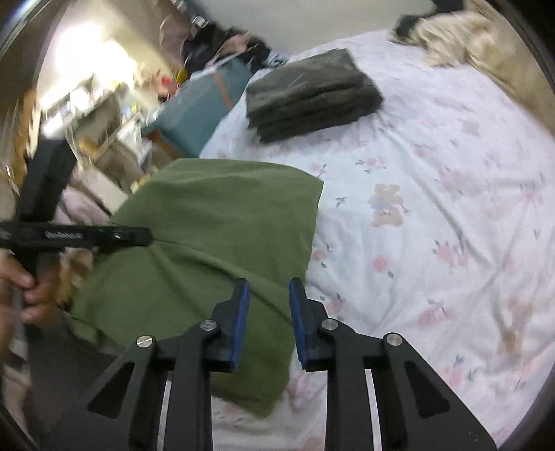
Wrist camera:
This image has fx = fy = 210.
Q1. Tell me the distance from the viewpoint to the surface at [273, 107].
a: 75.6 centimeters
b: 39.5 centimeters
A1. b

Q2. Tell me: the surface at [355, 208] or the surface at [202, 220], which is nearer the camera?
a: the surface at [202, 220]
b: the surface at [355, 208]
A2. a

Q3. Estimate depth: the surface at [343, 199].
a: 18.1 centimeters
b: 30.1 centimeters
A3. b

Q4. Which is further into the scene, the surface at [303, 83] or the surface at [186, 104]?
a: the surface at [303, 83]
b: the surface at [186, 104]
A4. b

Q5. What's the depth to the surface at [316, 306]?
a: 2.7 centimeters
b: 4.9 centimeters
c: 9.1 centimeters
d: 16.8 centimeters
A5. c

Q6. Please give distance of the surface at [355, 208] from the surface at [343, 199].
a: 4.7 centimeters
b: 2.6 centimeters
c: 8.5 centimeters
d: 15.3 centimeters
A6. b

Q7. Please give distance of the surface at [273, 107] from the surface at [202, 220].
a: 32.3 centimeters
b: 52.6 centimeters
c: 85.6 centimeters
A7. a

